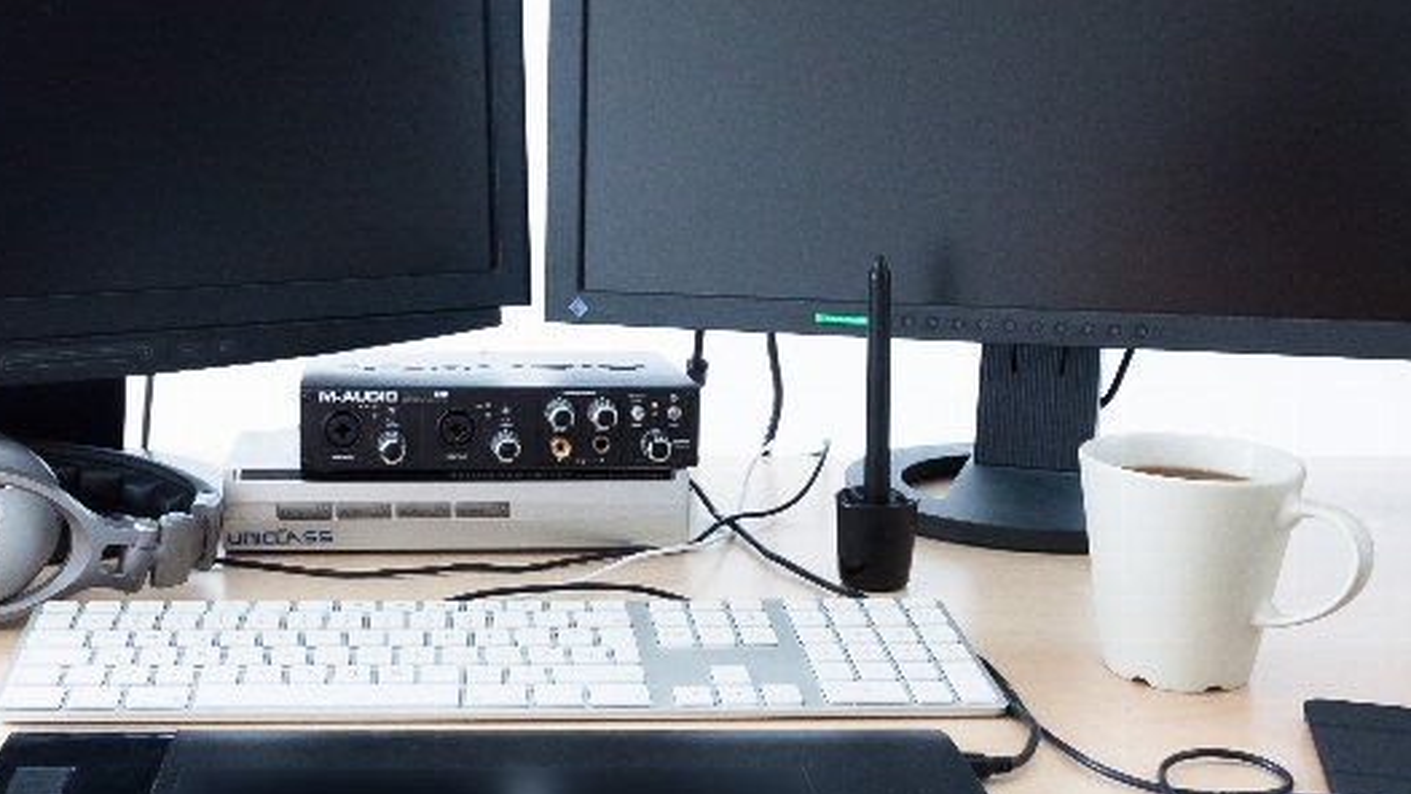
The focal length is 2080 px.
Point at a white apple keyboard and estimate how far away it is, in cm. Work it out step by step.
Pixel: (492, 661)
Opposite edges: (9, 669), (975, 661)
Size in pixels = sqrt((975 - 9)**2 + (669 - 661)**2) = 966 px
Physical size ~ 42.8 cm
Depth = focal length * physical size / size in pixels = 2080 * 42.8 / 966 = 92.2 cm
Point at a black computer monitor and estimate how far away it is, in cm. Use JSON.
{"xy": [1095, 20], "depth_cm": 113.1}
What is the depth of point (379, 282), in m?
1.189
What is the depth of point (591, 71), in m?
1.207
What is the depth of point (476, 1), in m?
1.211
